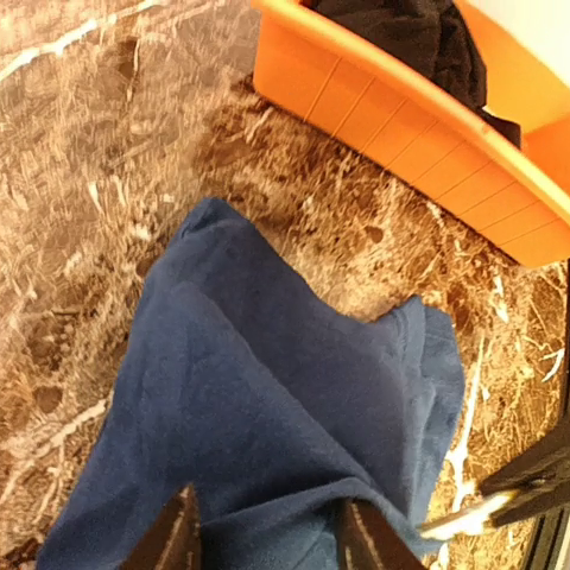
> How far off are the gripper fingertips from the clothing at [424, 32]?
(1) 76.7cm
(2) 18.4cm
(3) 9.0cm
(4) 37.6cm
(4) 37.6cm
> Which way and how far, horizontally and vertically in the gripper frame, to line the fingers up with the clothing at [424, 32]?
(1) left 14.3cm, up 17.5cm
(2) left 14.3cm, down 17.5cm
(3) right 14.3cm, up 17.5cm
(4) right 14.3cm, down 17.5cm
(3) right 14.3cm, up 17.5cm
